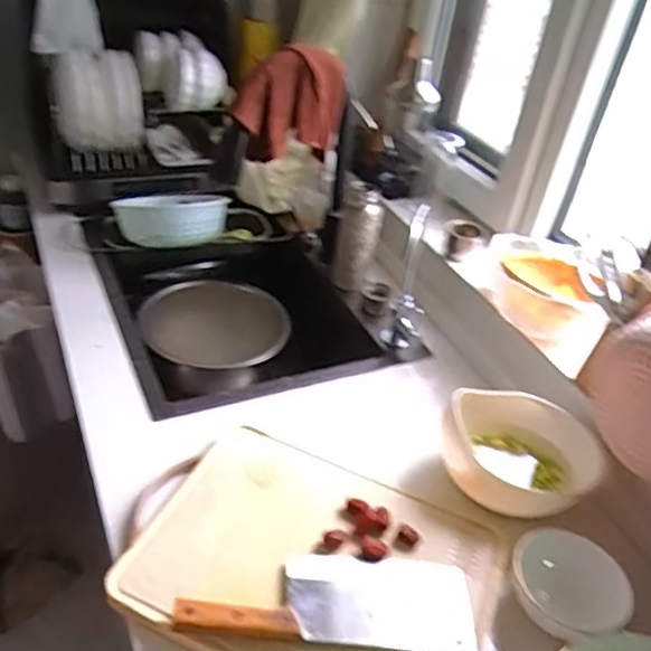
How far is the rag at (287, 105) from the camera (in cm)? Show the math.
Opposite edges: (280, 49), (279, 155)
Actual size ≈ 16.4 cm
Apparent size = √((280 - 279)² + (155 - 49)²) = 106 px
Focal length ≈ 660 px
Distance = focal length · actual size / apparent size = 660 · 16.4 / 106 = 102.1 cm
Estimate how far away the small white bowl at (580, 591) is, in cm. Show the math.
Opposite edges: (513, 585), (631, 585)
Actual size ≈ 12.8 cm
Apparent size = 631 - 513 = 118 px
Distance = focal length · actual size / apparent size = 660 · 12.8 / 118 = 71.6 cm
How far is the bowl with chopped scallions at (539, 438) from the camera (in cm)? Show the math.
Opposite edges: (441, 453), (605, 453)
Actual size ≈ 20.5 cm
Apparent size = 605 - 441 = 164 px
Distance = focal length · actual size / apparent size = 660 · 20.5 / 164 = 82.5 cm
